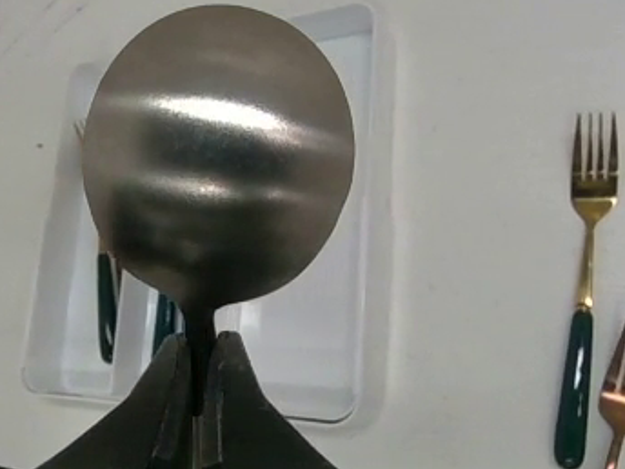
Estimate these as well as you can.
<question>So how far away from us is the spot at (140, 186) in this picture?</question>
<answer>119 mm</answer>
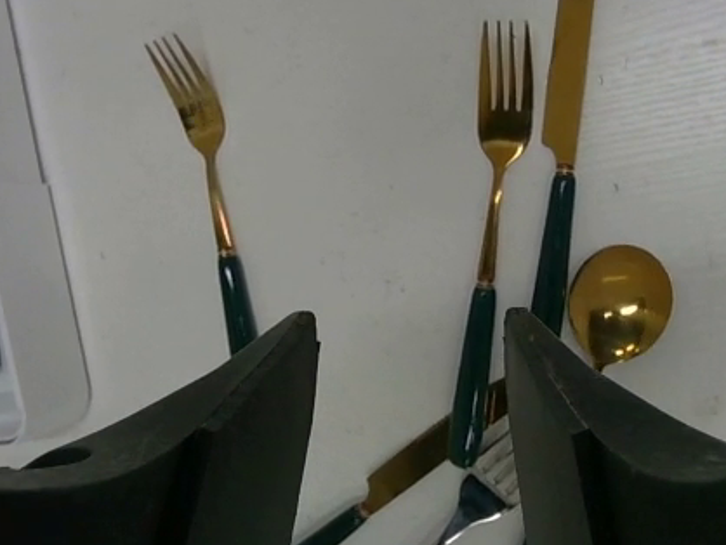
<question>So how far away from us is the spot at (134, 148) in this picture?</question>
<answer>370 mm</answer>
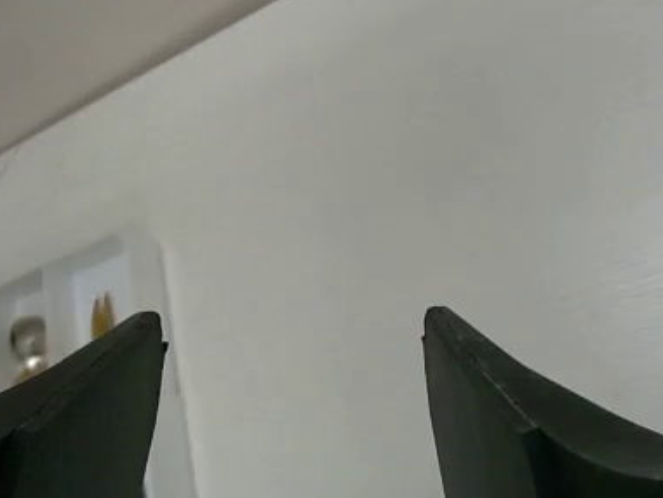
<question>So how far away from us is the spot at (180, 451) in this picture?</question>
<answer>503 mm</answer>
